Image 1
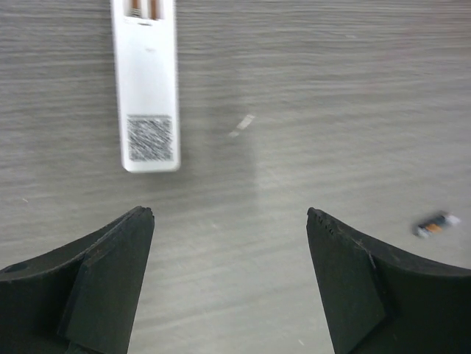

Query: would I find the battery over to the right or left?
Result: Right.
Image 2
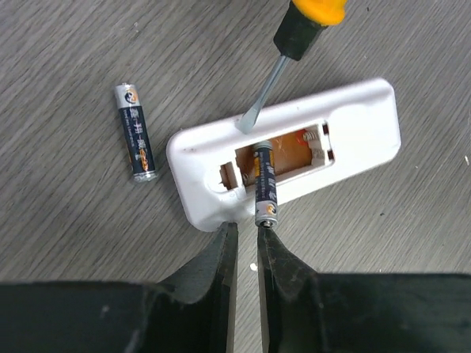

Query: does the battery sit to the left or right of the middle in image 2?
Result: Left.
